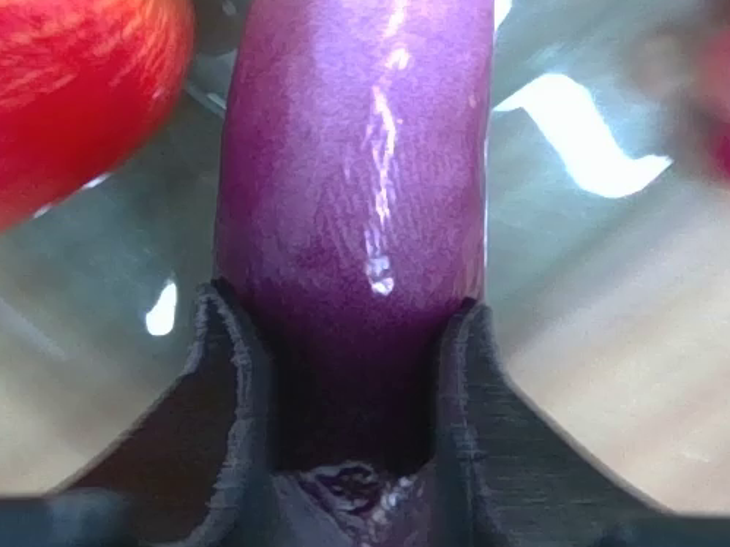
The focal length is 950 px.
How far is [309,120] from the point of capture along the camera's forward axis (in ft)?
0.410

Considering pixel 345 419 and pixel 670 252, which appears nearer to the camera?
pixel 345 419

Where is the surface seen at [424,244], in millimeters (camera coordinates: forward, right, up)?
(129, 8, 4)

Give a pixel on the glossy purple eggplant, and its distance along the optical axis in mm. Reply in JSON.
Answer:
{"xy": [370, 107], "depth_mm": 124}

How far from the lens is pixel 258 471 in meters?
0.101

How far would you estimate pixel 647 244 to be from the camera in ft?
0.684

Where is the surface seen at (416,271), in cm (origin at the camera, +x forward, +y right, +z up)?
(12.9, 0.7, 0.0)

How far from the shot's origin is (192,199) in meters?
0.195

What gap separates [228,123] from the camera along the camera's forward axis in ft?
0.448

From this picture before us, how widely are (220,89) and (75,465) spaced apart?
0.086 meters

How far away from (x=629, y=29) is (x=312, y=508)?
0.121 m

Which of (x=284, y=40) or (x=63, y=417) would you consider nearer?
(x=284, y=40)

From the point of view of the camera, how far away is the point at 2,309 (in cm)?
19.5

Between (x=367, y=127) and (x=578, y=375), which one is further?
(x=578, y=375)

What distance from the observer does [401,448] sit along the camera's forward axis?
133mm

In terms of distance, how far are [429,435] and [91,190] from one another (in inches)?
3.67

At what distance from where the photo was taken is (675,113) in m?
0.201

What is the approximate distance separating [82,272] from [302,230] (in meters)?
0.084
